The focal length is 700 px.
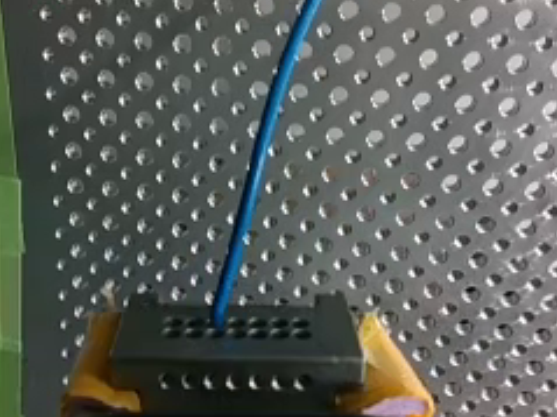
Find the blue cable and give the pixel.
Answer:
[257, 159]

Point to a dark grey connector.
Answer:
(236,345)

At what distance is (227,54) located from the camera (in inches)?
13.85

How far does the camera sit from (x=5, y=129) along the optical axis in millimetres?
376

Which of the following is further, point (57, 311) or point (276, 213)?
point (57, 311)

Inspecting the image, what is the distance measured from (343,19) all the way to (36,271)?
224mm

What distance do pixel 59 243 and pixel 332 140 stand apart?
0.545 feet

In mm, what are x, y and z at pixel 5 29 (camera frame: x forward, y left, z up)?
(357, 140, 92)

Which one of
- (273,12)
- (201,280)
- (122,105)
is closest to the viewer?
(273,12)

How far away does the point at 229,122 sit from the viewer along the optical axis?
36.4 cm

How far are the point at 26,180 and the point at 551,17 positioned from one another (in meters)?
0.278

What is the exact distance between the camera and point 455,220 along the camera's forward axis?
0.371 m

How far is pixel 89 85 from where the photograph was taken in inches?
14.31

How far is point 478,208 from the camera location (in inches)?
14.48

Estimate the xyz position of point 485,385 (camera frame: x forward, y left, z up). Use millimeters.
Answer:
(403, -117, -100)

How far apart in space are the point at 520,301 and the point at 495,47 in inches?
5.31

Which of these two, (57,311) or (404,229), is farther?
(57,311)

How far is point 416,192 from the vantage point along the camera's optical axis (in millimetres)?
368

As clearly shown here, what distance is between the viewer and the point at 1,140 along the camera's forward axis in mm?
378
